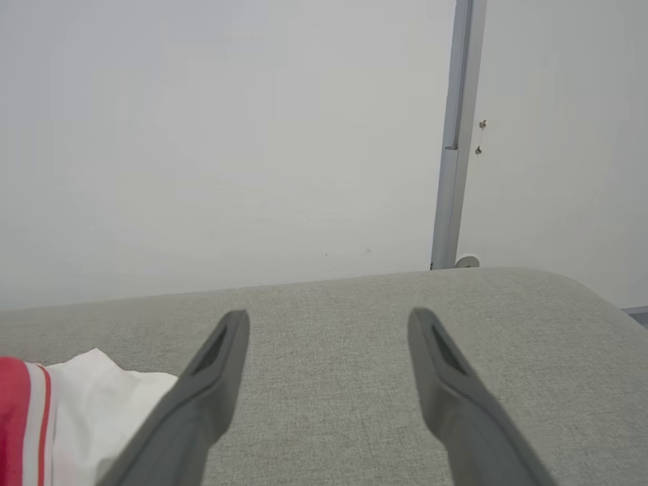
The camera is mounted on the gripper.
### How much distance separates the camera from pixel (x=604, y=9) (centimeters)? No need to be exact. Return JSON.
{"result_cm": 56}

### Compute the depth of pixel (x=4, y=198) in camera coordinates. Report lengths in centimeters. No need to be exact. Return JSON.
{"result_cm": 50}

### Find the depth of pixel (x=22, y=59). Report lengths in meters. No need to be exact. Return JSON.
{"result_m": 0.44}

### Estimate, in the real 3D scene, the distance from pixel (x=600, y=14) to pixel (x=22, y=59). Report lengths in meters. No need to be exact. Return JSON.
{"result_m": 0.75}

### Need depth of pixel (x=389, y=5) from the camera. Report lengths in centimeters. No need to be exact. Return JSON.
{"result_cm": 47}

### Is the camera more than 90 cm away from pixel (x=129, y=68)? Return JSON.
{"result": false}

